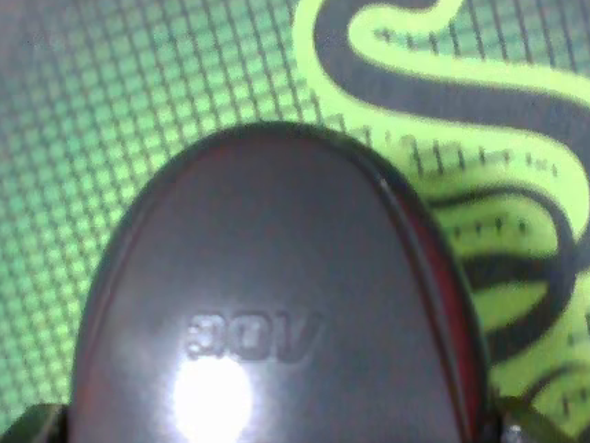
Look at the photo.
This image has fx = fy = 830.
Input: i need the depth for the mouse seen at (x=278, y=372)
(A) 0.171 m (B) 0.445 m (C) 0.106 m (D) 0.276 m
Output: C
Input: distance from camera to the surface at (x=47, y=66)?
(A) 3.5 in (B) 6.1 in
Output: B
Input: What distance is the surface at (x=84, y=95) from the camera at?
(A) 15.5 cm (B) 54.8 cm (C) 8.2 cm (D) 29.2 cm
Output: A
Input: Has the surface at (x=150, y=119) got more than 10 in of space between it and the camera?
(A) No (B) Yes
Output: A
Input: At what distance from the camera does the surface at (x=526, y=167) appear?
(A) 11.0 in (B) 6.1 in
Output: B
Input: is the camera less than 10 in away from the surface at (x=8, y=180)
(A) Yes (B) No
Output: A
